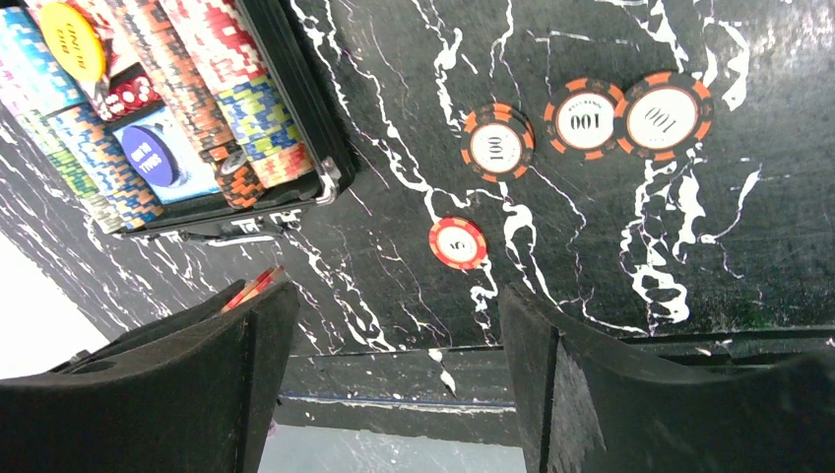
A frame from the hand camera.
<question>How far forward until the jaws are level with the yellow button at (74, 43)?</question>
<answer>19.7 centimetres</answer>
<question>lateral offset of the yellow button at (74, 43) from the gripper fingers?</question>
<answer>left: 21.5 centimetres</answer>
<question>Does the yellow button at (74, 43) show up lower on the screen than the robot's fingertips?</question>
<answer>no</answer>
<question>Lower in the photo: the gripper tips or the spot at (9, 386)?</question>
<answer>the spot at (9, 386)</answer>
